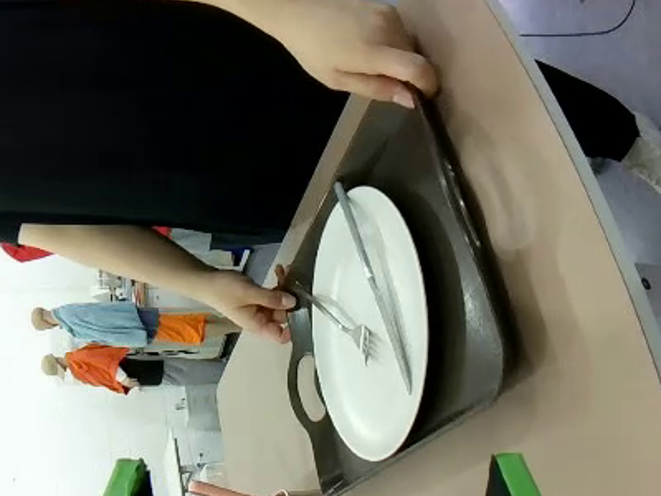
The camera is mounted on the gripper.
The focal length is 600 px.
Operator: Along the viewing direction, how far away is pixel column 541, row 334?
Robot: 14.2 inches
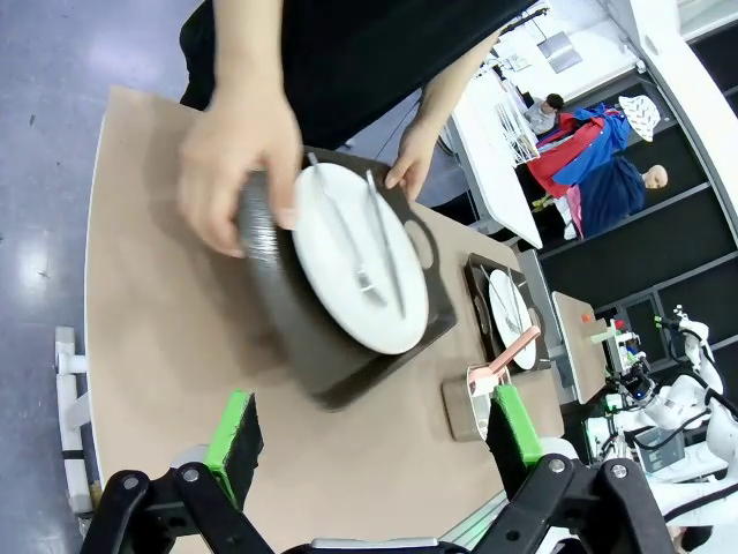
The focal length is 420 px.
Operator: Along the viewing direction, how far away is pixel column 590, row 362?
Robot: 85.5 inches
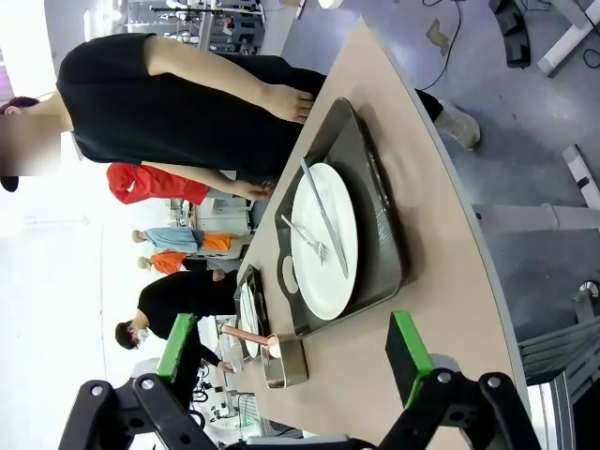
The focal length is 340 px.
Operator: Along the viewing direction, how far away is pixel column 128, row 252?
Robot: 166.8 inches
